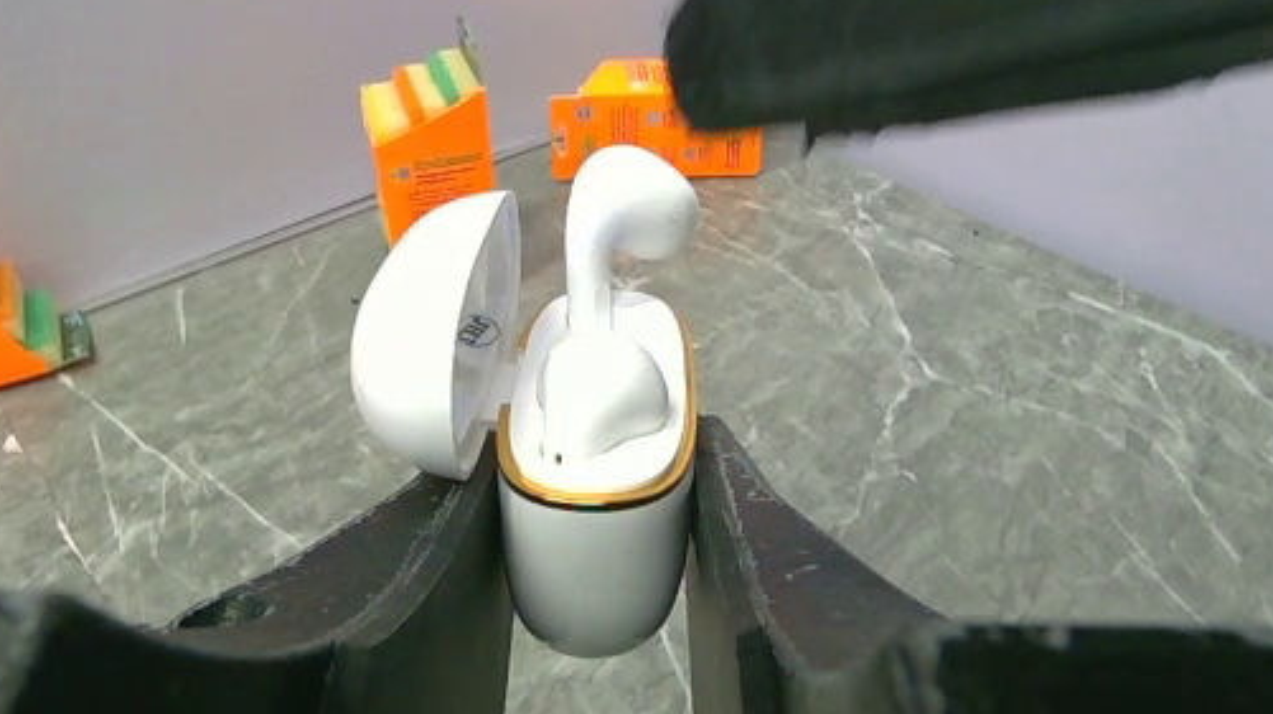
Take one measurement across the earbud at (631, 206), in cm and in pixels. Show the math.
True span ≈ 2.1 cm
Opposite edges: (567, 278), (670, 165)
Span in the image = √((670 - 567)² + (278 - 165)²) = 153 px
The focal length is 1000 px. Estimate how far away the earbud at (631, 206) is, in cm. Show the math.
Depth = focal length · true span / span in the image = 1000 · 2.1 / 153 = 13.7 cm
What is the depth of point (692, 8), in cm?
10.1
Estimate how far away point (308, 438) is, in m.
0.54
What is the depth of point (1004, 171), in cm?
75.5
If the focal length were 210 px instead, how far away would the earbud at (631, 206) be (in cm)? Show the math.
Depth = focal length · true span / span in the image = 210 · 2.1 / 153 = 2.9 cm
